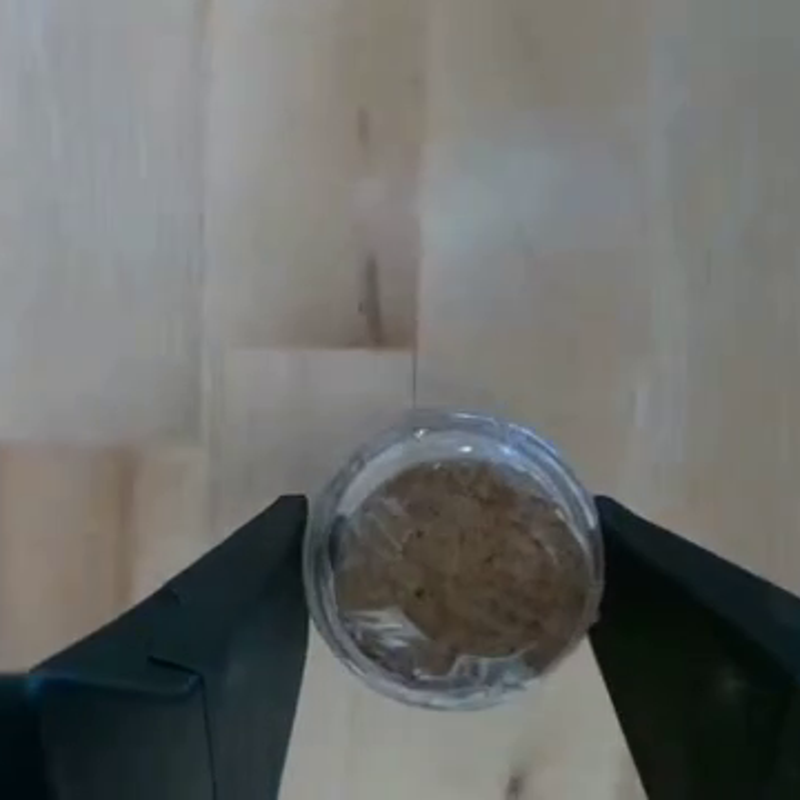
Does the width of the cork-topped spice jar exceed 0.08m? no
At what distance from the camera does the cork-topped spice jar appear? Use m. 0.086m
